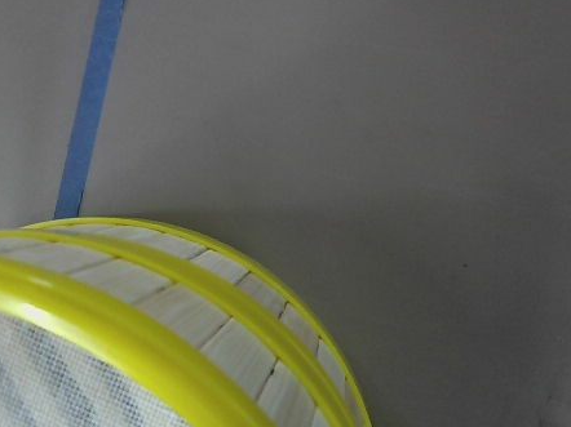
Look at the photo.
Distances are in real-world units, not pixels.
distance from point 193,186 to point 530,56 is roughly 13.8 centimeters
Measured point to point, point 216,230 and point 253,284 are 4.0 centimeters apart.
Point 530,56 appears at a camera distance of 22.2 centimeters.
